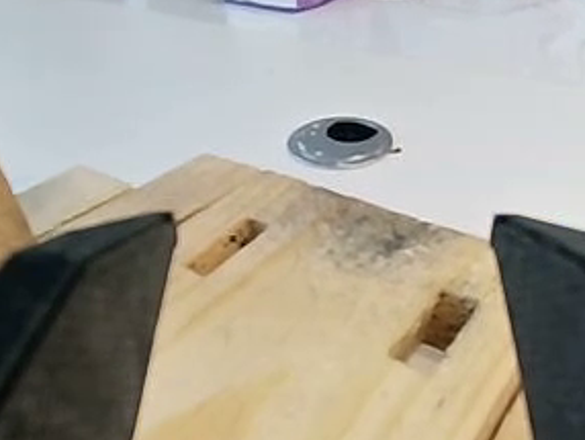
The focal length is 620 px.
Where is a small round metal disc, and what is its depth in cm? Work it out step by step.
Position in the image: (336, 142)
Edges: (289, 143), (393, 143)
Size in the image = 393 - 289 = 104 px
Actual size ≈ 5.8 cm
Depth = focal length · actual size / size in the image = 620 · 5.8 / 104 = 34.6 cm
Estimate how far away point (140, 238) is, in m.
0.088
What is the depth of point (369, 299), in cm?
20.0
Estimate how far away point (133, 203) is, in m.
0.262
